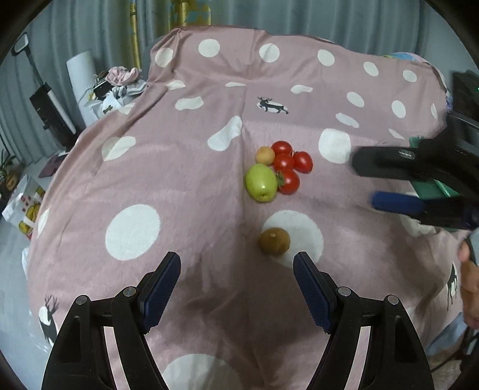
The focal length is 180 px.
Suppose the brown kiwi were placed in the small peach-coloured fruit at (x=265, y=156)'s spot. Would it appear larger in the camera image than it does now?
=> No.
With view-space z negative in front of the camera, would the small peach-coloured fruit at (x=265, y=156) or the brown kiwi have a z of greater magnitude? Answer the brown kiwi or the small peach-coloured fruit at (x=265, y=156).
=> The small peach-coloured fruit.
